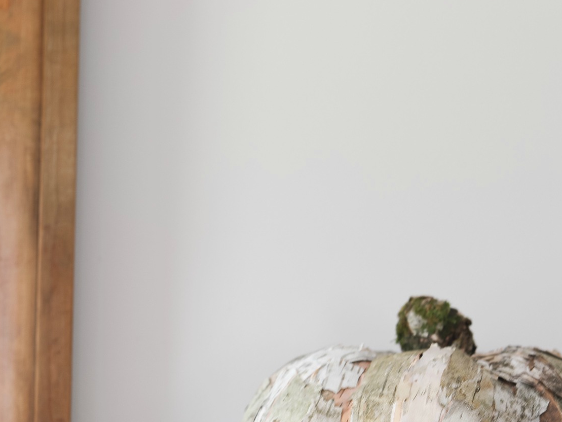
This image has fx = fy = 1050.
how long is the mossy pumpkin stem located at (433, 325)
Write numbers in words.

five centimetres

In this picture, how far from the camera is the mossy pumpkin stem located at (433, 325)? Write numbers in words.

sixty-three centimetres

